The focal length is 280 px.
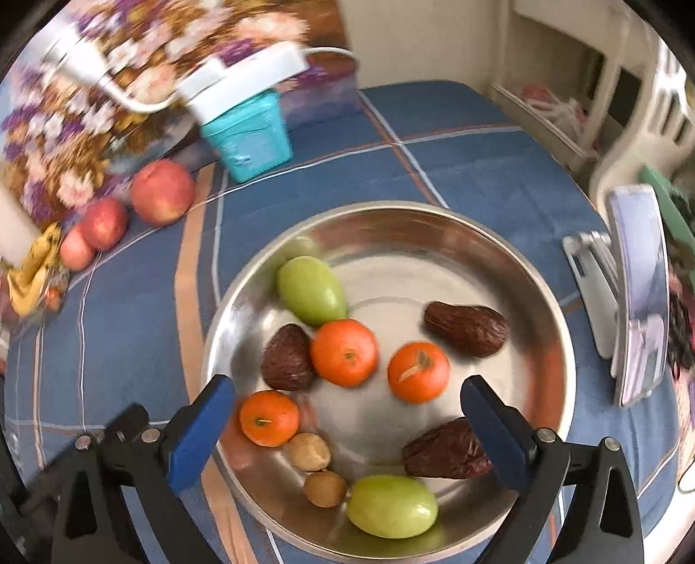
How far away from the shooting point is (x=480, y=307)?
0.147 meters

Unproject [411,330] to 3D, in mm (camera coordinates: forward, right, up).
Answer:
(172, 41, -31)

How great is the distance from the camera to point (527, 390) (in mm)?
134

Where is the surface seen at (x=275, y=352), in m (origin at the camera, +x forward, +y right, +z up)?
(0.150, -0.041, -0.040)

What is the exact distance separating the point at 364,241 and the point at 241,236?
10.8 cm

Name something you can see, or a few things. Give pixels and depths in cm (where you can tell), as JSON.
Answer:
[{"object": "white chair", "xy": [650, 126]}, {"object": "steel bowl", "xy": [547, 305], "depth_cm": 13.3}, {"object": "stand", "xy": [637, 287]}]

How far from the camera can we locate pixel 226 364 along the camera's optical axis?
0.157 m

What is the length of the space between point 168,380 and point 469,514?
233 millimetres

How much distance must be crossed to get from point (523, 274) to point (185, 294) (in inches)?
10.06

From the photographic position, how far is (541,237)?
18.7 centimetres

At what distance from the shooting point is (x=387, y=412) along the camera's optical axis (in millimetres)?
150

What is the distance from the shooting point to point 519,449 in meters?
0.055

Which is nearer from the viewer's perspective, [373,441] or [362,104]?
[373,441]

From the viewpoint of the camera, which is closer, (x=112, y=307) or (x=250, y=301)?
(x=250, y=301)

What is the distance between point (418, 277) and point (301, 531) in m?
0.177

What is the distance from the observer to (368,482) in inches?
4.43

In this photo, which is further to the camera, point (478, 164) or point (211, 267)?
point (478, 164)

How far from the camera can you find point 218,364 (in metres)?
0.152
